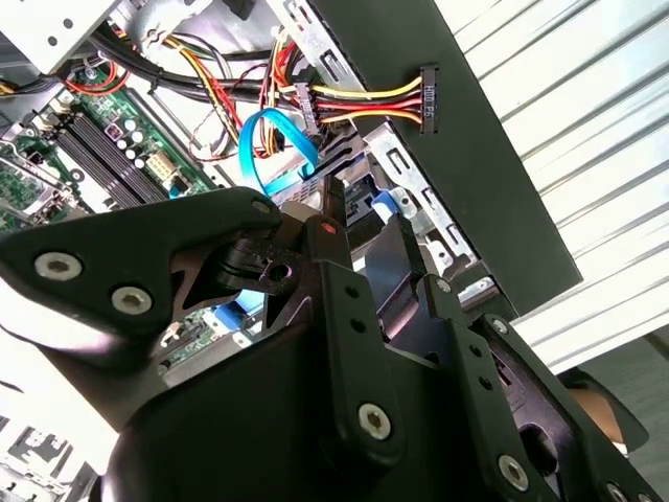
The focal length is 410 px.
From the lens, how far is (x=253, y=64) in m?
0.308

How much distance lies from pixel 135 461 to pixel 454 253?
0.182 meters

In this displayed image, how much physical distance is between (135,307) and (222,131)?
0.850 feet

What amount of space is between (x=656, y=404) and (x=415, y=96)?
1786mm

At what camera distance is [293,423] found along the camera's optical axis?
6.7cm

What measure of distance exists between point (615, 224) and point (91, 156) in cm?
45.8

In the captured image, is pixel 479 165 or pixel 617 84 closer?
pixel 479 165

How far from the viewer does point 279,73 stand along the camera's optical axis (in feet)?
0.584

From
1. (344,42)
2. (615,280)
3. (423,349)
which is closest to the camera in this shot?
(423,349)

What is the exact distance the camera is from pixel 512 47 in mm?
309

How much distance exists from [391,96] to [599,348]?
0.426 m

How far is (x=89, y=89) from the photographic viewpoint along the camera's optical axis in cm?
28.6

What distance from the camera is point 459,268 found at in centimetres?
20.6

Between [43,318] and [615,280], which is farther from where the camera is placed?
[615,280]

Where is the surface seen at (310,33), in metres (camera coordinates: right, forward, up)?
(-0.008, 0.154, 0.081)

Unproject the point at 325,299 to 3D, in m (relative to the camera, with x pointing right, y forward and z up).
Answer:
(-0.002, 0.085, -0.010)

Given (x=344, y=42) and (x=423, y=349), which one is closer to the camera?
(x=423, y=349)

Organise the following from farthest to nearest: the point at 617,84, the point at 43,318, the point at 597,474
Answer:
the point at 617,84 → the point at 597,474 → the point at 43,318

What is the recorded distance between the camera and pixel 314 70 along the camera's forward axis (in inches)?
6.26

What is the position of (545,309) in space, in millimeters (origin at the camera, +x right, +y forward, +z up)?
(218, 423, -62)

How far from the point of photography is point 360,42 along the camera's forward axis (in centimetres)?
15.1

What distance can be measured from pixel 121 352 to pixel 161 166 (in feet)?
0.945

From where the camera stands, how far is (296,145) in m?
0.230
